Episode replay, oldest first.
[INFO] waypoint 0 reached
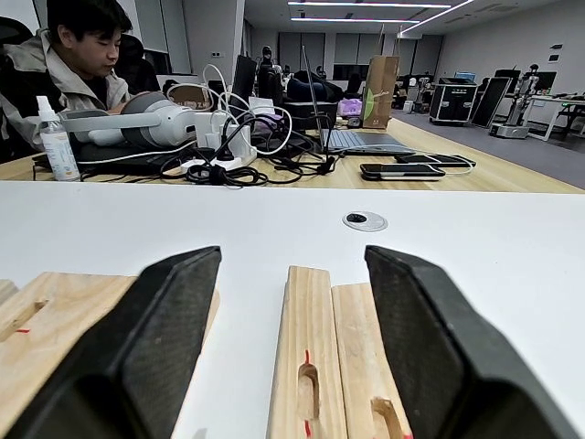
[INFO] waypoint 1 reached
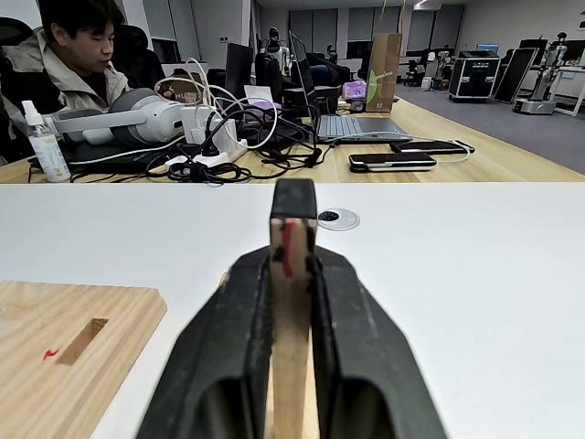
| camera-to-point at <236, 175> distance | 0.470 m |
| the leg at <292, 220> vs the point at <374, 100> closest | the leg at <292, 220> |
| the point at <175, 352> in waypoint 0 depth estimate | 0.069 m |
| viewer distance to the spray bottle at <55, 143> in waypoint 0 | 0.481 m |
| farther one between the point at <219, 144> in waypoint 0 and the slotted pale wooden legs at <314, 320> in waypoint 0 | the point at <219, 144> in waypoint 0 |
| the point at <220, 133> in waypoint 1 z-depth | 0.555 m |
